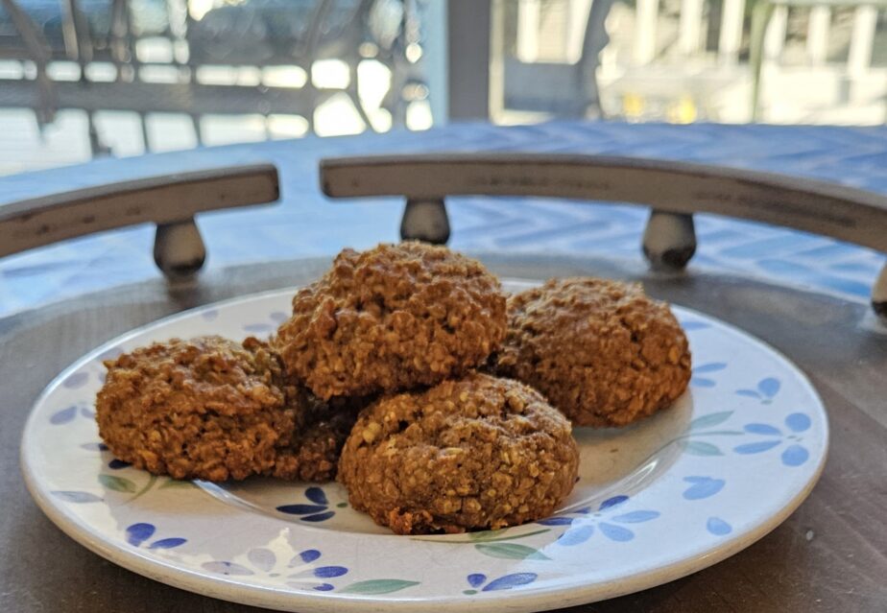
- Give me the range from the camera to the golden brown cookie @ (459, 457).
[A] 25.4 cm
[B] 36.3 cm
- B
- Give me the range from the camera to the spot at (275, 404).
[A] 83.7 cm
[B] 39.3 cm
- B
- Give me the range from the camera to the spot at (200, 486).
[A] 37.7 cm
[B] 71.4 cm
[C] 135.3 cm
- A
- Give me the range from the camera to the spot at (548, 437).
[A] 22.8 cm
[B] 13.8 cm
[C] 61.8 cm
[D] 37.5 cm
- D
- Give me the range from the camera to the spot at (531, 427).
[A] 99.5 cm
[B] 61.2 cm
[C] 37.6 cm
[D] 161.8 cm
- C
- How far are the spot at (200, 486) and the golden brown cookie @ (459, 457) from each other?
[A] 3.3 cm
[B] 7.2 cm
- B
